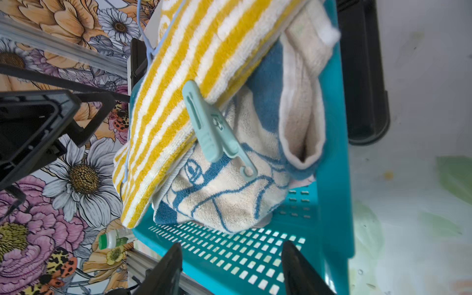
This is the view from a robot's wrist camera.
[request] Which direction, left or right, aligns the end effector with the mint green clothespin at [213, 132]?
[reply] Left
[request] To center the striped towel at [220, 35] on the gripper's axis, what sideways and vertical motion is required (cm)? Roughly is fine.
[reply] Left: 1 cm, then up: 10 cm
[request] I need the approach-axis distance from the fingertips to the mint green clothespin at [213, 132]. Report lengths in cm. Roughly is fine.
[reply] Roughly 4 cm
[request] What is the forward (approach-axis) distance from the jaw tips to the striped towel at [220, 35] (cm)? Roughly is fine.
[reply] Roughly 5 cm
